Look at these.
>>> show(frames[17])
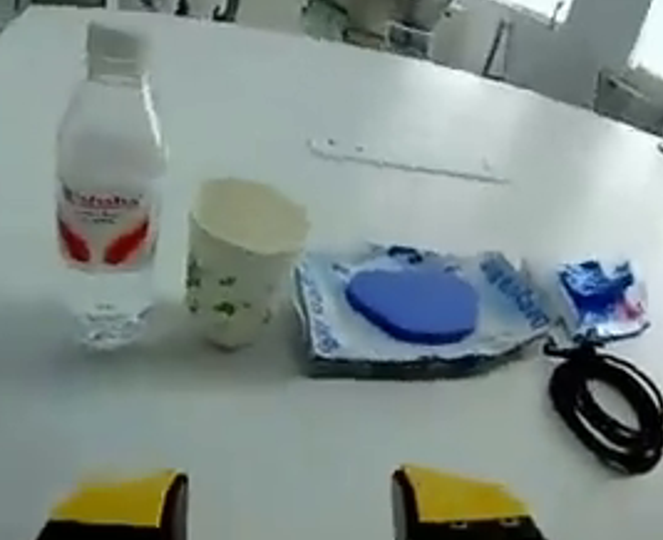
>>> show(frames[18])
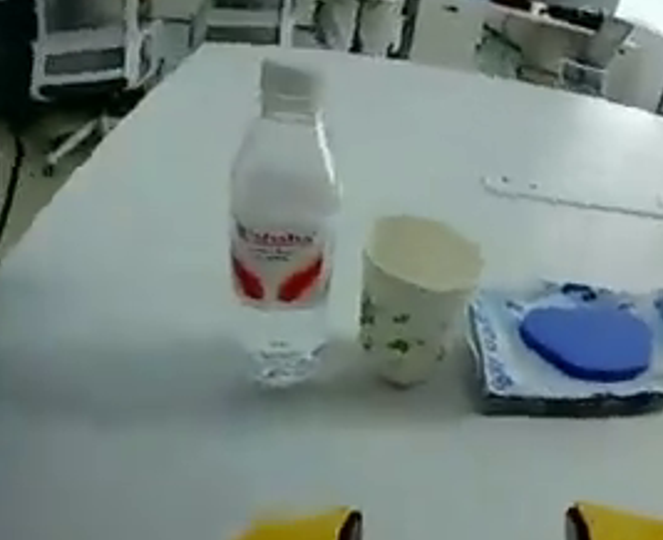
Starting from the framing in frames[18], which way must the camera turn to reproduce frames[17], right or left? Right.
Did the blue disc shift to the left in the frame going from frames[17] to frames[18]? No.
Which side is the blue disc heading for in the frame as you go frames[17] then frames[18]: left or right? Right.
